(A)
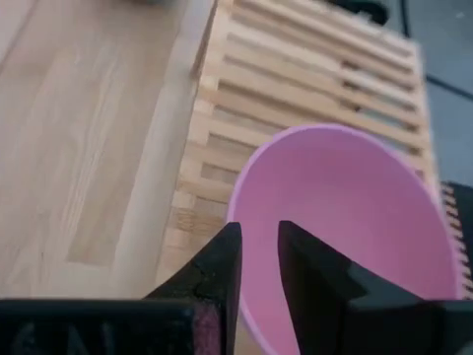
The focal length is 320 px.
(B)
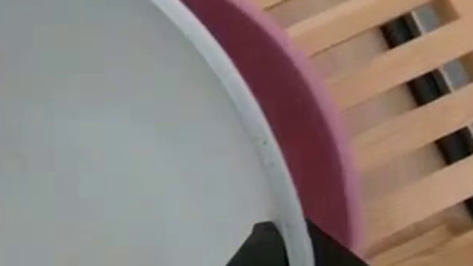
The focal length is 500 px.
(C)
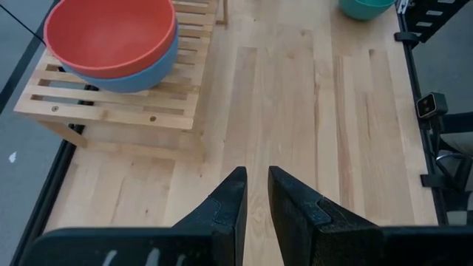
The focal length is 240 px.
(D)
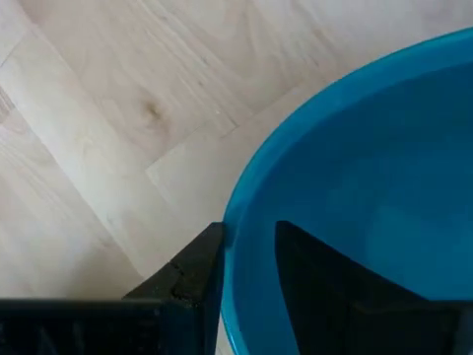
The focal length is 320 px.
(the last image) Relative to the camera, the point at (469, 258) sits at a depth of 0.138 meters.
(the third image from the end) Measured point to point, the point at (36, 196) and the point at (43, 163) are 0.010 meters apart.
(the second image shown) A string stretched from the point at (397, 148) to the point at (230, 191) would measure 0.111 meters.
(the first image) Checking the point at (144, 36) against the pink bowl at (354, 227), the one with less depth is the pink bowl at (354, 227).
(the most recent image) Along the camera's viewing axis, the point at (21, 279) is 0.225 meters out.
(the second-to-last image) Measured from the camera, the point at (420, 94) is 0.552 meters away.
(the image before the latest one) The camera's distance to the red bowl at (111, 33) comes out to 0.328 meters.
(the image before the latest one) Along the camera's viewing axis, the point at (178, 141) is 0.495 meters out.
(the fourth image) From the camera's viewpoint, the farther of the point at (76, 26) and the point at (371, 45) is the point at (76, 26).
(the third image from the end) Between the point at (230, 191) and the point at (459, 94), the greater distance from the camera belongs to the point at (459, 94).
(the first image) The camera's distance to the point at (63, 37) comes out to 0.419 meters.
